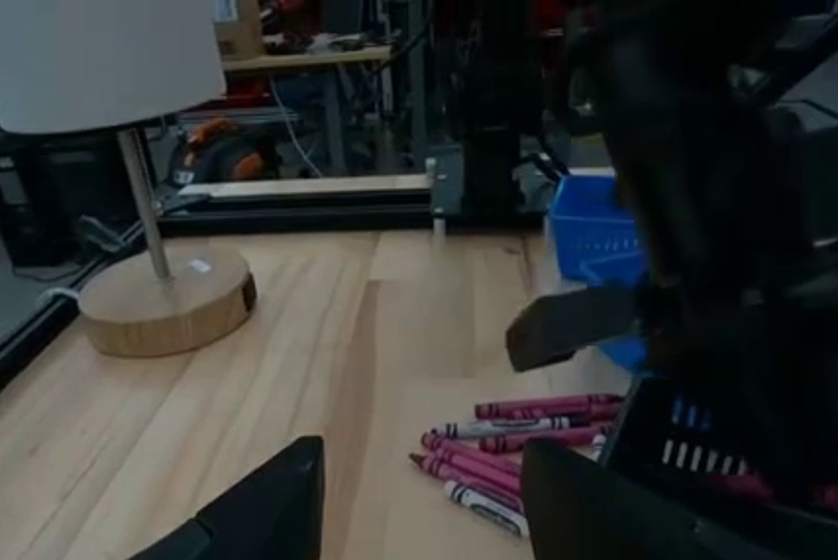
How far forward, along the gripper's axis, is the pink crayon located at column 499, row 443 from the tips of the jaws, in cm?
about 22.4 cm
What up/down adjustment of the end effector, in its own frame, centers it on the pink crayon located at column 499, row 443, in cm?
down 11.1 cm
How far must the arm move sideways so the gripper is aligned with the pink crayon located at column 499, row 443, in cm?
right 6.1 cm
